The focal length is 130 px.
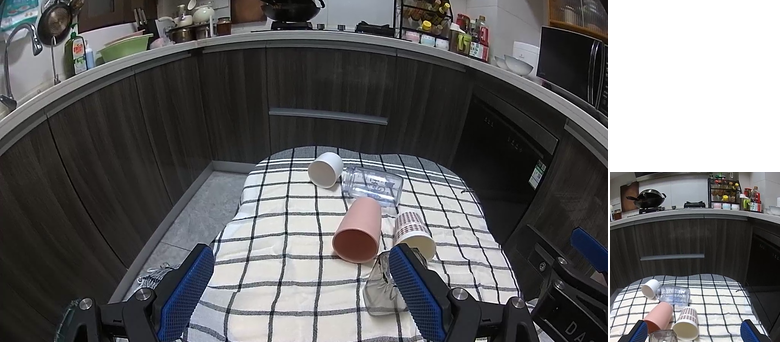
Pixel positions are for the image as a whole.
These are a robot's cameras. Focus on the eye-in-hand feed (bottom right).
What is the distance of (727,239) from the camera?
1.06m

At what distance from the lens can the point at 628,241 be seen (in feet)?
3.53

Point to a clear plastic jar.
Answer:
[674,296]

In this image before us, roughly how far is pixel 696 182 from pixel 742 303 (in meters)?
1.43

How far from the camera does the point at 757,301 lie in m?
0.88

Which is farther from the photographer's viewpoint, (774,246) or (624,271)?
(624,271)

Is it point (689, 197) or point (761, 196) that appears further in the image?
point (689, 197)

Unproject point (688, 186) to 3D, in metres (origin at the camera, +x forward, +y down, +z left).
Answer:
(1.411, -0.858, 0.078)

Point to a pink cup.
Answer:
[658, 317]

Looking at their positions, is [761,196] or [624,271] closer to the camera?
[761,196]

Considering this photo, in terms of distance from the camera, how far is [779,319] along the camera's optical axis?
54.6 centimetres

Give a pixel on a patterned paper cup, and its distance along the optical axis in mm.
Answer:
(686, 323), 297 mm

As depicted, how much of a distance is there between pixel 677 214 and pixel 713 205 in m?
0.45

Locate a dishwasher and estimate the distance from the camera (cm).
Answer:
[772, 267], 68.3 cm

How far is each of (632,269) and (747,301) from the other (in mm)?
1092

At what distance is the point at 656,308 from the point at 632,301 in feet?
0.61

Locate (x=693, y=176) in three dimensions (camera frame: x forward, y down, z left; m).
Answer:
(1.358, -0.980, 0.012)

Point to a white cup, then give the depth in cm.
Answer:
(650,288), 47.5 cm

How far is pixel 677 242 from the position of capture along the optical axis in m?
1.09

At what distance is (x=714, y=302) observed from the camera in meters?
0.47

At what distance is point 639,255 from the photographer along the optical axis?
3.698 feet

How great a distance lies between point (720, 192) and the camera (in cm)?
131.0
